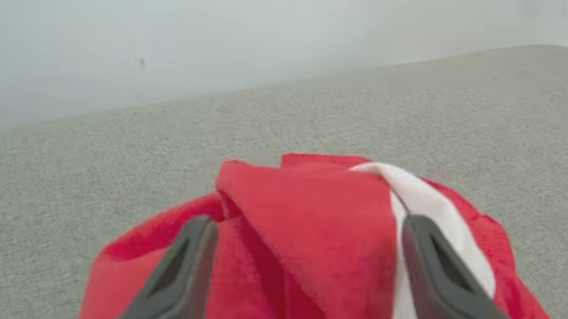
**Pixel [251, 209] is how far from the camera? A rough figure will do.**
Approximately 127 mm.

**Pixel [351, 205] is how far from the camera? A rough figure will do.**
Approximately 127 mm.

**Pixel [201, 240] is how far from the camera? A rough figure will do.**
Approximately 97 mm.

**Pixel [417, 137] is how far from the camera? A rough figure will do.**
Approximately 353 mm.

